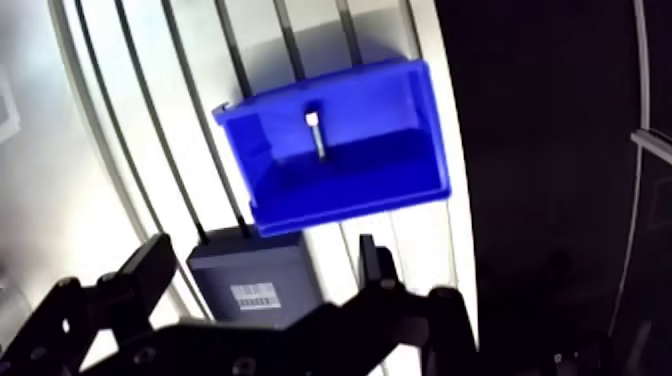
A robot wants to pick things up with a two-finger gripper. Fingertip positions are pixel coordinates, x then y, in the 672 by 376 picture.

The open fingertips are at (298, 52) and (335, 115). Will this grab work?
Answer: Yes

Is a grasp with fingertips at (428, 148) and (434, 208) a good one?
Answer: No

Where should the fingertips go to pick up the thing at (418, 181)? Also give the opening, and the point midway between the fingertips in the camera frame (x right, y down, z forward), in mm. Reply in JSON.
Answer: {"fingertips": [[317, 65], [325, 101]], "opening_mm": 27, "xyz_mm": [-8, -83, 270]}

